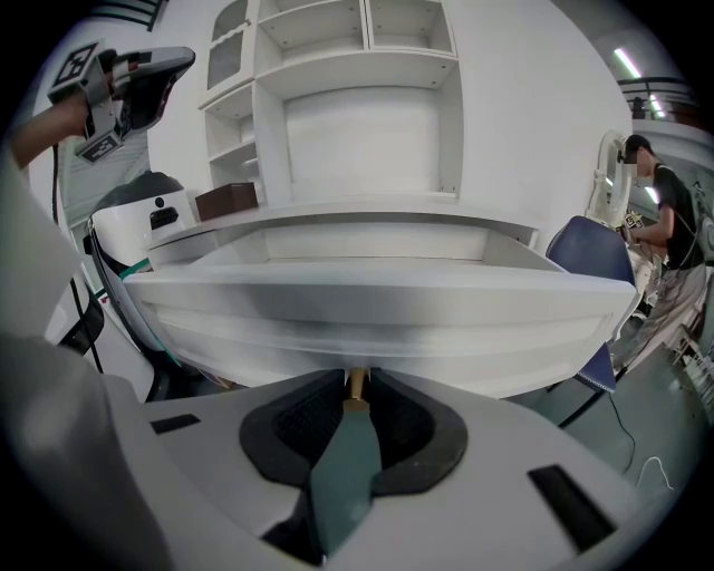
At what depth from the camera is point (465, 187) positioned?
1.483ft

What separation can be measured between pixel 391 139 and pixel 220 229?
2.371ft

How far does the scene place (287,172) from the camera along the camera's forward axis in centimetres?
63.4

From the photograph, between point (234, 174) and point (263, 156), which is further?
point (234, 174)

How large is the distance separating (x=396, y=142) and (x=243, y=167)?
739 millimetres

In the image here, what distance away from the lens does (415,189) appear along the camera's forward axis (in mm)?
667

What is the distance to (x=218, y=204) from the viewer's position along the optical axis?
42.9 centimetres

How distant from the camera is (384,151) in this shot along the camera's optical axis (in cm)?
60.1

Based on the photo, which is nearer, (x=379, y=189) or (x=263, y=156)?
(x=263, y=156)

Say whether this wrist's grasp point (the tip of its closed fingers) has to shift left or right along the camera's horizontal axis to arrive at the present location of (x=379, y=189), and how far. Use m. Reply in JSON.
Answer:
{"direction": "right", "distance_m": 0.106}

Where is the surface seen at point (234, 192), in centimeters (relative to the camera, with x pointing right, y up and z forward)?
(-39.0, 29.7, 42.4)

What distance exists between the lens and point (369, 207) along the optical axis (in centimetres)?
20.4

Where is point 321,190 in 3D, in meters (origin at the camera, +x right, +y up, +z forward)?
(-0.166, 0.443, 0.709)

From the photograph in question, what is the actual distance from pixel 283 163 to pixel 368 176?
1.230ft

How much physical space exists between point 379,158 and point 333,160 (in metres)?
0.20

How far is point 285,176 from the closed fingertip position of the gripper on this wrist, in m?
0.80

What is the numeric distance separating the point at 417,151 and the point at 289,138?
22.62 inches

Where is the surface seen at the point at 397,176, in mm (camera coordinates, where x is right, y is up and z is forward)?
(175, 478, 651)

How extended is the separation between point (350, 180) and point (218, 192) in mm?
527

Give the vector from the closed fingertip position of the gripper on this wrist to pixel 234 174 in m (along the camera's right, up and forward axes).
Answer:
(-0.572, 0.578, 0.495)

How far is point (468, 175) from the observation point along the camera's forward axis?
43.0cm

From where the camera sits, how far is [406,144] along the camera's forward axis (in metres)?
0.57

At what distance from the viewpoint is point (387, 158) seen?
2.025ft

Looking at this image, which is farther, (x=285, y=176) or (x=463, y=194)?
(x=285, y=176)
